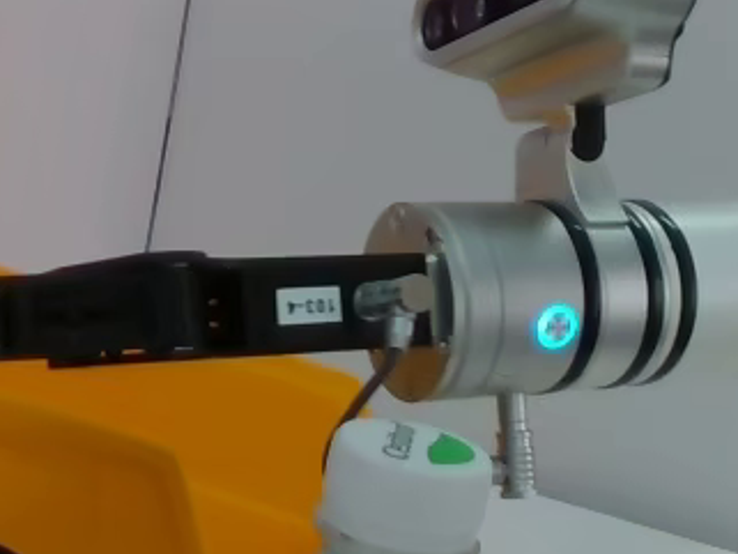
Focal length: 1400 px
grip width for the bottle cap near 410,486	3.0 cm.
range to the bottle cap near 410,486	25.4 cm.
